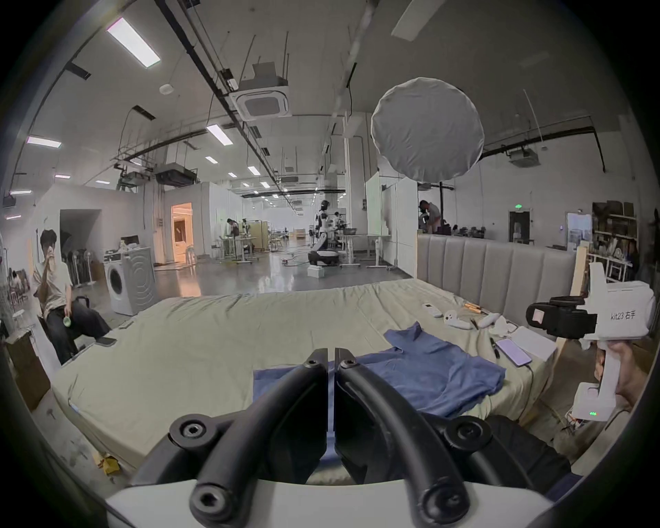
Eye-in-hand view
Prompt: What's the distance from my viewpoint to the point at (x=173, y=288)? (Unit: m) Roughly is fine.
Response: Approx. 3.1 m

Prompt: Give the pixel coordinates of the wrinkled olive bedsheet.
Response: (x=221, y=342)

